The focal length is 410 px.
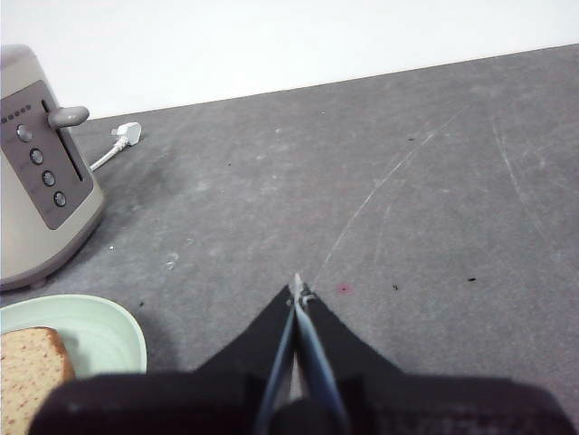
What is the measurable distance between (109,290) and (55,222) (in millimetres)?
79

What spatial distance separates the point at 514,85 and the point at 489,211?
12.98 inches

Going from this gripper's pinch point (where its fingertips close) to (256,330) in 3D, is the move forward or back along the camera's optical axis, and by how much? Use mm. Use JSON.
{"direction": "back", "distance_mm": 38}

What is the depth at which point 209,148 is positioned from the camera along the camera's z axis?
0.572 meters

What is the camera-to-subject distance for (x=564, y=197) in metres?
0.351

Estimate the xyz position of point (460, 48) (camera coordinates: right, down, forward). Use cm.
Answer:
(28.4, -29.1, 71.0)

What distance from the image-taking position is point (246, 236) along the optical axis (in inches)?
14.95

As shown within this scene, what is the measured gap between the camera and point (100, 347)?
29.0 cm

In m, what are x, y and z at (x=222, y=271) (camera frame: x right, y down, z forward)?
(-0.063, 0.046, 0.342)

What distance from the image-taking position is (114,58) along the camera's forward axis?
73.1cm

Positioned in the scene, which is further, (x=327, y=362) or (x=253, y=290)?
(x=253, y=290)

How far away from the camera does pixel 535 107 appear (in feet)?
1.674

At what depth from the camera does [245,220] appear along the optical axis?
401 mm

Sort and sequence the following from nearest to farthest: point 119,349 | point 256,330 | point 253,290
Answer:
point 256,330 < point 119,349 < point 253,290

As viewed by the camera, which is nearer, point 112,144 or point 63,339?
point 63,339

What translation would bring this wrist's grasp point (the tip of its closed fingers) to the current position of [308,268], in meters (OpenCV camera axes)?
(0.010, 0.016, 0.195)

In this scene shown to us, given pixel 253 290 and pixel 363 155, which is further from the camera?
pixel 363 155

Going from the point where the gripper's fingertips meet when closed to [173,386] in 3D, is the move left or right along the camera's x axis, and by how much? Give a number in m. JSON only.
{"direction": "left", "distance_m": 0.017}

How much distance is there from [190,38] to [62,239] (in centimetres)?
48.1

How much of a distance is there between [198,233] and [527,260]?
28.1 centimetres

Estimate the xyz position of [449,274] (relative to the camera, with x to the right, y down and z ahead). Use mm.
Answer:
(111, 42, 299)

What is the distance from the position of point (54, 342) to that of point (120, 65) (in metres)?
0.605

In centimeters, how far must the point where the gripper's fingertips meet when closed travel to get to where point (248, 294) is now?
18.8

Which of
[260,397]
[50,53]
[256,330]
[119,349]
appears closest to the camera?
[260,397]

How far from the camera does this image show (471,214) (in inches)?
13.85

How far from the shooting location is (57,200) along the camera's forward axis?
14.16 inches

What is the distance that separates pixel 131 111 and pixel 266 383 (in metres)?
0.812
